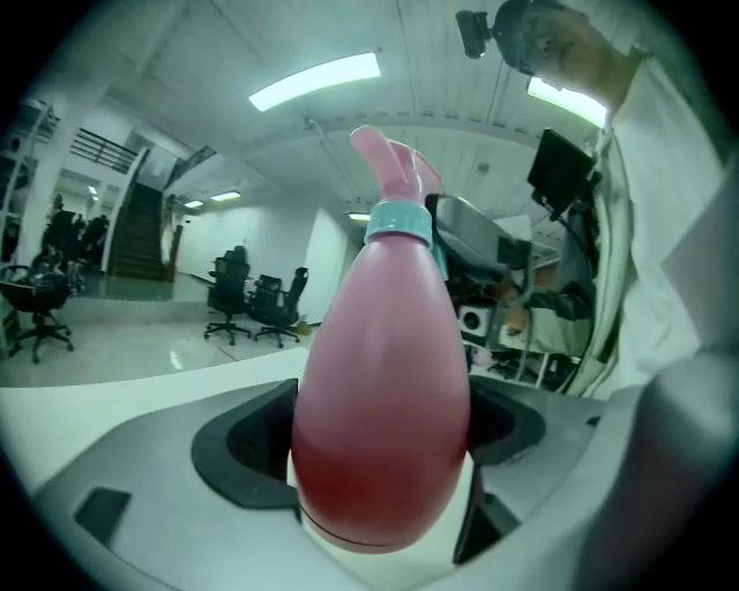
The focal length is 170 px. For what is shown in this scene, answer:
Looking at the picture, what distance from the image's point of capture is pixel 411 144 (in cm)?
166.6

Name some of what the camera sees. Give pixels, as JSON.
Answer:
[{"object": "teal collar", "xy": [401, 223]}]
